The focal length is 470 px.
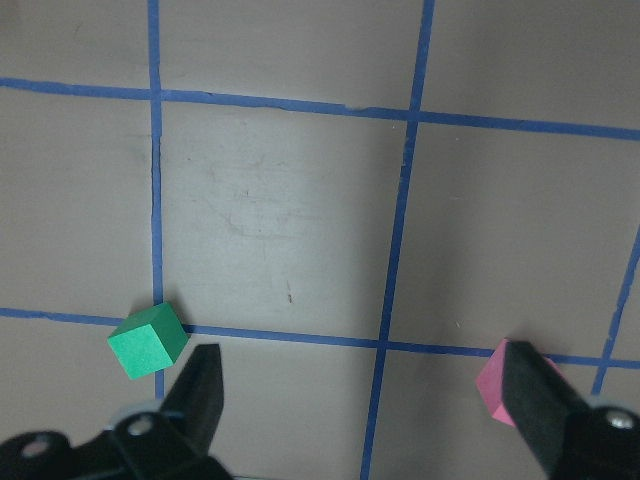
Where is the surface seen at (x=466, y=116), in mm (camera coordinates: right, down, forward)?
(128, -114, 434)

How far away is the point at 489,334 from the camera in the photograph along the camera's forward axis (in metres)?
0.496

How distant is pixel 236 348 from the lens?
1.659 ft

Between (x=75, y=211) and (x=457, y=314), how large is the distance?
0.402 meters

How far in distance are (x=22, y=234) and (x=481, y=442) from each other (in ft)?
1.786

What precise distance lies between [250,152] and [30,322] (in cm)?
30.5

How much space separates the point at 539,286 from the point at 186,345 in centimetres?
37.7

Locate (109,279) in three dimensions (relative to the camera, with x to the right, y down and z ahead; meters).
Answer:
(-0.227, 0.042, 0.485)

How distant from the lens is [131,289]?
19.21 inches

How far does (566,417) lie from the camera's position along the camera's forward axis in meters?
0.107

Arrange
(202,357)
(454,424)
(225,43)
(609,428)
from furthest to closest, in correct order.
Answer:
(454,424)
(225,43)
(202,357)
(609,428)

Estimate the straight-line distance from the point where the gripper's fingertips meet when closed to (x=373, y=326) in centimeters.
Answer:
34.3

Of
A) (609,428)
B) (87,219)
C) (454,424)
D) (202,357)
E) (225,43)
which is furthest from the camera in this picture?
(454,424)

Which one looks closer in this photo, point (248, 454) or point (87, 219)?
point (87, 219)

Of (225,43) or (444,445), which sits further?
(444,445)

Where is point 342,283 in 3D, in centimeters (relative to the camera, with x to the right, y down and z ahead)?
(1.5, 4.6, 48.3)

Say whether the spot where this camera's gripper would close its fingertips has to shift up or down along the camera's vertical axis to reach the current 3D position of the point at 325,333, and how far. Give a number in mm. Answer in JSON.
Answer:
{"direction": "down", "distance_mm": 62}

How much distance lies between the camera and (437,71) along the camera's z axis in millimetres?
424

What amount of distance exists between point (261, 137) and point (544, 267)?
0.311m

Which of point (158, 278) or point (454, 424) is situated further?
point (454, 424)

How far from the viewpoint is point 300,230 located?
467 mm

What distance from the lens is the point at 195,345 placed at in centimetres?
50.5

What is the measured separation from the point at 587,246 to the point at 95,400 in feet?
1.819

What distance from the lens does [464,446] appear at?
1.762 feet

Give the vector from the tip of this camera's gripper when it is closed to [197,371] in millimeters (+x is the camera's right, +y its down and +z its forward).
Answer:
(-46, -4, -36)

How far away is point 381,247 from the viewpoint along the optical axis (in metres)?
0.471

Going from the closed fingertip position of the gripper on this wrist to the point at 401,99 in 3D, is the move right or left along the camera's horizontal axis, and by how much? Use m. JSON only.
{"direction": "right", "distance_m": 0.056}
